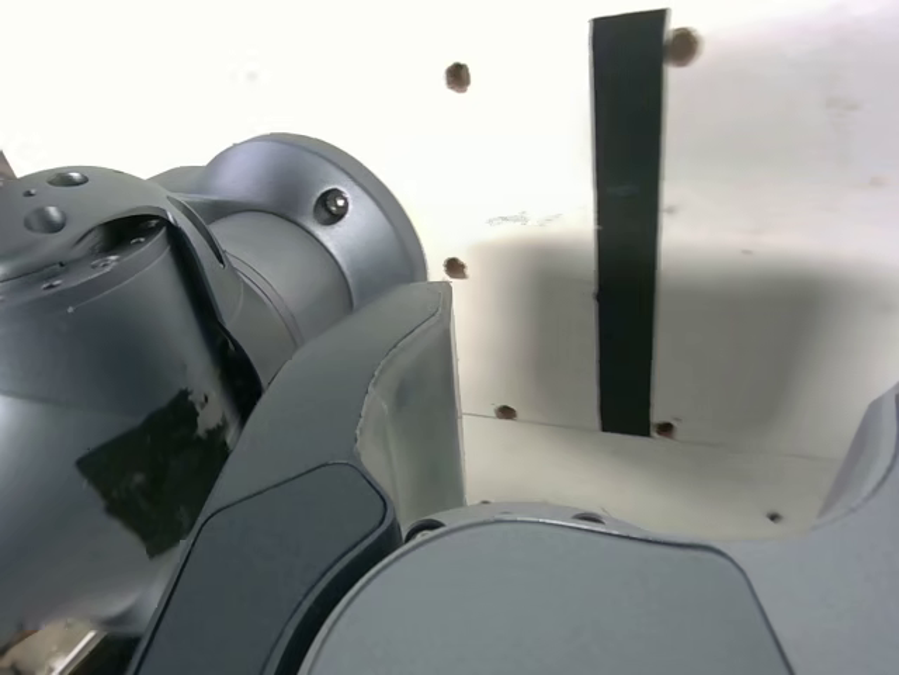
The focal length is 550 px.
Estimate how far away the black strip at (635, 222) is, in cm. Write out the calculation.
True size ≈ 1.9 cm
Opposite edges: (596, 221), (657, 223)
Apparent size = √((657 - 596)² + (223 - 221)²) = 61 px
Depth = focal length · true size / apparent size = 550 · 1.9 / 61 = 17.1 cm
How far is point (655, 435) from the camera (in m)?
0.219
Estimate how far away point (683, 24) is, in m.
0.143
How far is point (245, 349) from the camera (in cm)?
15.2
